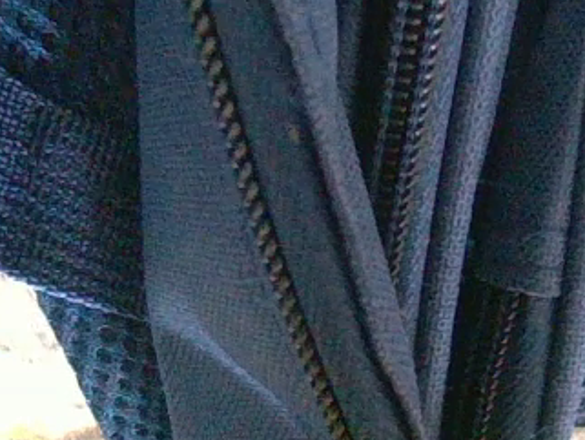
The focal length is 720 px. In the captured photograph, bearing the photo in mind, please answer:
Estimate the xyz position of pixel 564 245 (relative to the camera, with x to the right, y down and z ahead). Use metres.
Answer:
(0.037, 0.003, 0.094)

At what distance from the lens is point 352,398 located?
7.4cm

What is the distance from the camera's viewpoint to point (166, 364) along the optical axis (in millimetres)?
114

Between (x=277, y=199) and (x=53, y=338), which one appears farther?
(x=53, y=338)

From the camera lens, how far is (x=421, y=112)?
82 millimetres

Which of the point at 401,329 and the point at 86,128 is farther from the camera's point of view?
the point at 86,128

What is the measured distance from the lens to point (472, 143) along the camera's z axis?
3.45 inches

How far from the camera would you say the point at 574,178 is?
0.093 meters

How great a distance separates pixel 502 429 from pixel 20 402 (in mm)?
79

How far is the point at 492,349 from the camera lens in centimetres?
9.8

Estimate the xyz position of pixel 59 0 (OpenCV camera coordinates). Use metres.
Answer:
(-0.031, -0.029, 0.103)

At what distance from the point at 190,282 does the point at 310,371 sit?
0.032 metres

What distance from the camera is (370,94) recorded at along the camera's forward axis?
0.082 m

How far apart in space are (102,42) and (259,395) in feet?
0.176

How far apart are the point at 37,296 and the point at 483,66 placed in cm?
7.8

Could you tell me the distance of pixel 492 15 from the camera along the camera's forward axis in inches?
3.35

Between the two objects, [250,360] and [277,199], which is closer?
[277,199]
